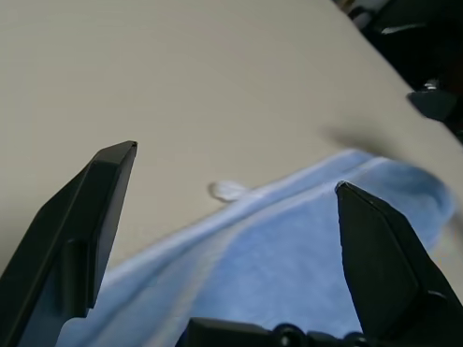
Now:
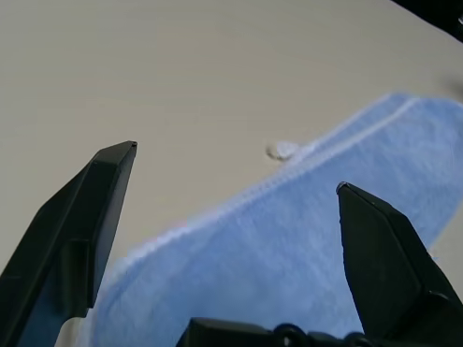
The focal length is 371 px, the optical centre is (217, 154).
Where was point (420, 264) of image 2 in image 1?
on the gripper
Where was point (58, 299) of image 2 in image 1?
on the gripper
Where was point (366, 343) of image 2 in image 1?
on the gripper
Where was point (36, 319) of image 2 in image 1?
on the gripper
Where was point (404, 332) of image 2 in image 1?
on the gripper
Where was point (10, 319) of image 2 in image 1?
on the gripper
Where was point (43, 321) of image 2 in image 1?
on the gripper
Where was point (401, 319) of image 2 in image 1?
on the gripper
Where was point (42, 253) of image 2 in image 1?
on the gripper
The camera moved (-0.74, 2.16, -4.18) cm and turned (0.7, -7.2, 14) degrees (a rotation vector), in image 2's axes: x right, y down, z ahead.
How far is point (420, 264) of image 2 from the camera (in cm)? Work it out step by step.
Match in image 1: it moves with the camera, so can't triangulate
Depth by eye ~ 8.4 cm
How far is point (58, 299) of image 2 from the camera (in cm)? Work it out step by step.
Match in image 1: it moves with the camera, so can't triangulate
Depth by eye ~ 7.6 cm
